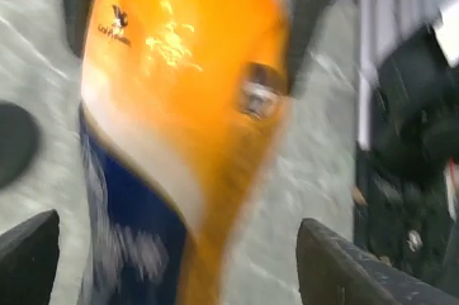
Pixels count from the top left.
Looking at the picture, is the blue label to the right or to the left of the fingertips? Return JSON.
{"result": "left"}

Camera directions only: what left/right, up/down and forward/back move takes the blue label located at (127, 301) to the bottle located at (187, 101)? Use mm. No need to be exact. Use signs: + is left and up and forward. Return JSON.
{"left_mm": -19, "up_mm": 56, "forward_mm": -40}

